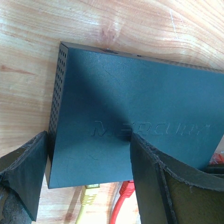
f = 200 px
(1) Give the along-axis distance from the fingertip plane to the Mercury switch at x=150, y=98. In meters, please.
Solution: 0.014 m from the fingertips.
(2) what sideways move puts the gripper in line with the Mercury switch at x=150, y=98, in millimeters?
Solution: Close to 42 mm right.
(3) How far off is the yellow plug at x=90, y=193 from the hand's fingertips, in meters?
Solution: I'd put it at 0.055 m.
